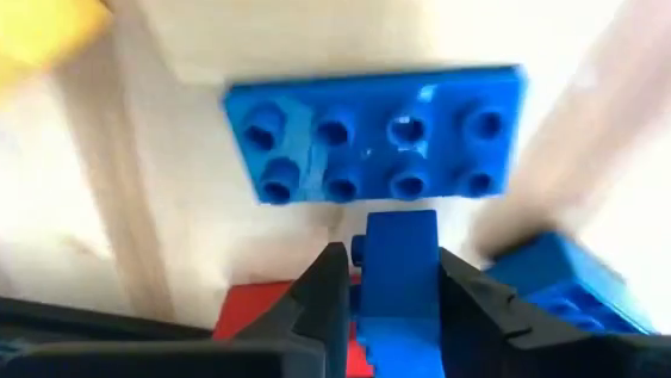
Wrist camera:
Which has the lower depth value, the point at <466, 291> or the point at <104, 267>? the point at <466, 291>
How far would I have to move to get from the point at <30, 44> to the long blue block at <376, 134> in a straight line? 75 mm
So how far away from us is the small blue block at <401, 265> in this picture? 97 mm
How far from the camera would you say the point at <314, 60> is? 92 mm
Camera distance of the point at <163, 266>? 166 mm
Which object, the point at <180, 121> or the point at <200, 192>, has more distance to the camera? the point at <200, 192>
